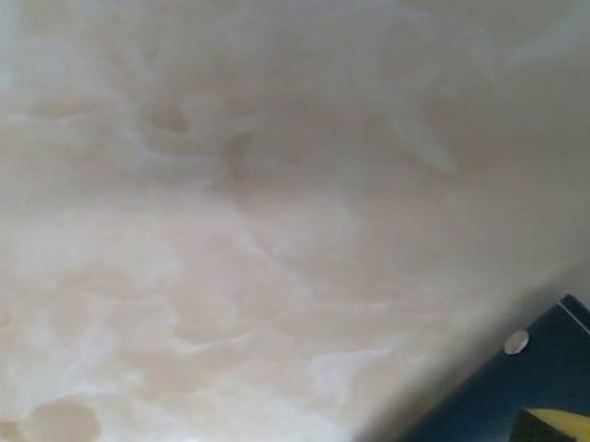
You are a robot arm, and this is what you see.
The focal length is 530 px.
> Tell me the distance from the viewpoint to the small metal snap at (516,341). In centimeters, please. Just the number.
12.9
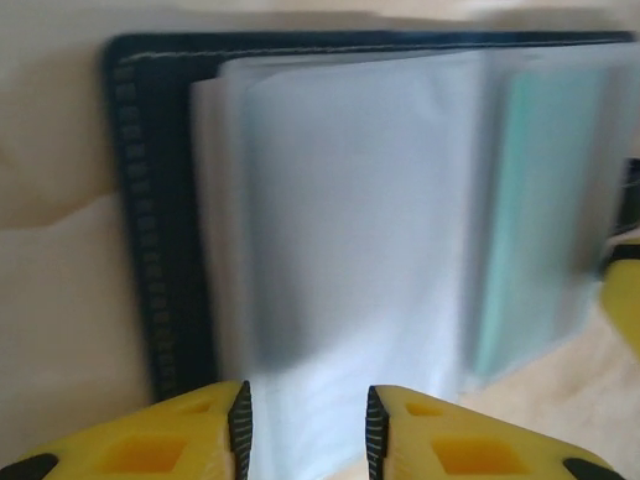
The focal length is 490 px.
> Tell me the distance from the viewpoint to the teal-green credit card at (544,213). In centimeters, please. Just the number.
13.2
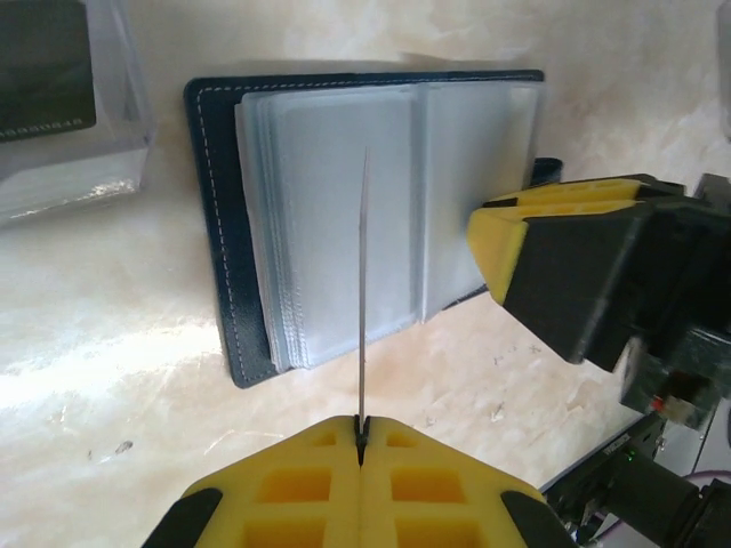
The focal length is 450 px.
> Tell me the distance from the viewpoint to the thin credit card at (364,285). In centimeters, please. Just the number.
17.1
